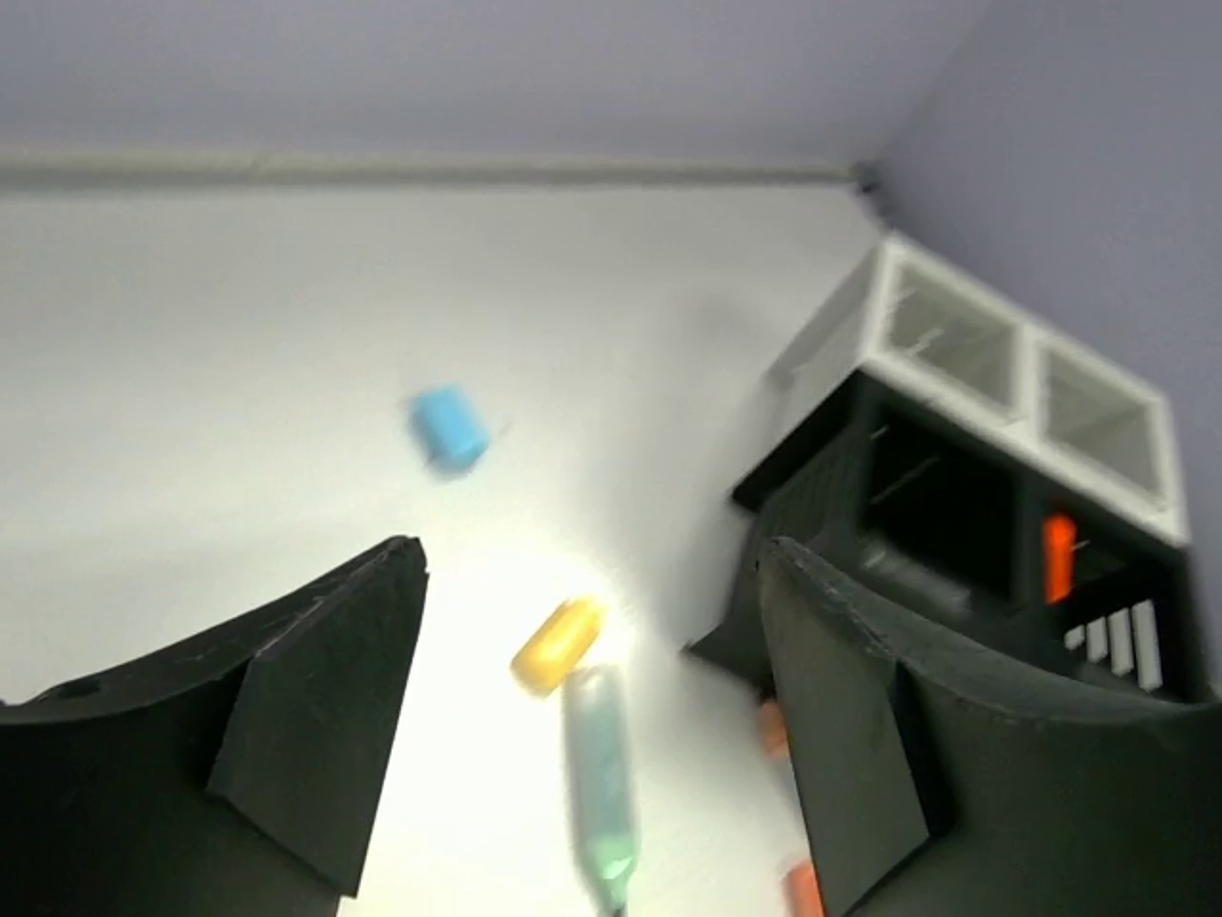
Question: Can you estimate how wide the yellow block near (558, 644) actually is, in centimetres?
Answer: 2.4

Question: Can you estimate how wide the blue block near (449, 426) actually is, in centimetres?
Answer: 3.0

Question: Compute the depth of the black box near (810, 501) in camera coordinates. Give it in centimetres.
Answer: 32.2

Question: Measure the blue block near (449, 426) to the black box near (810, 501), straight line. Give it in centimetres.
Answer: 18.0

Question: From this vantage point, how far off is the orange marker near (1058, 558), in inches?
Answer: 12.9

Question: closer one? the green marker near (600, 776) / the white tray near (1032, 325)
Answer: green marker

